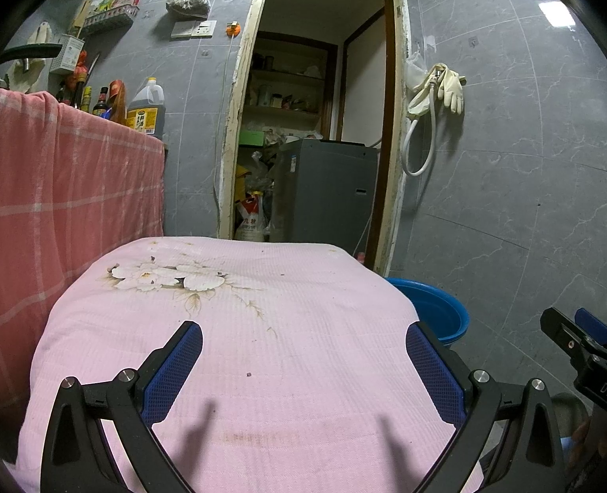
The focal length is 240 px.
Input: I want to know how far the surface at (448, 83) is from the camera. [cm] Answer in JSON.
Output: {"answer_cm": 66.6}
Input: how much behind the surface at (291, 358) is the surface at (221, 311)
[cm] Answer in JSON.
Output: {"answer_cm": 4.2}
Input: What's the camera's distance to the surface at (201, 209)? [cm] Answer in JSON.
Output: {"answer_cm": 81.8}
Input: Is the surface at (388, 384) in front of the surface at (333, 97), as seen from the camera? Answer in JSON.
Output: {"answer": true}
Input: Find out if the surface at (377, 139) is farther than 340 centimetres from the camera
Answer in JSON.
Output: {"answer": false}
